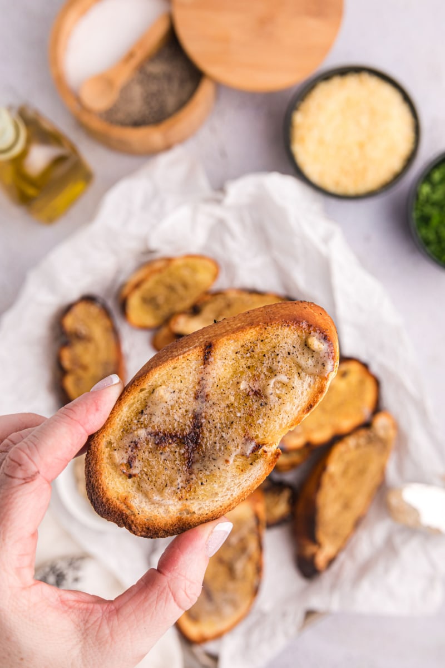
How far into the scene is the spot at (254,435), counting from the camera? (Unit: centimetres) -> about 47.0 centimetres
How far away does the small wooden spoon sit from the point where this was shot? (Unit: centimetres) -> about 60.9 centimetres
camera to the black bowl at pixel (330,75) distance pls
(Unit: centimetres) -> about 62.4 centimetres
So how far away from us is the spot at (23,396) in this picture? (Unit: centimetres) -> about 62.1 centimetres
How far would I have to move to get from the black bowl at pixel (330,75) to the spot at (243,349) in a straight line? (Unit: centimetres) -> about 25.4 centimetres
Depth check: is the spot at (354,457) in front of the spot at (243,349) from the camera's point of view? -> nope
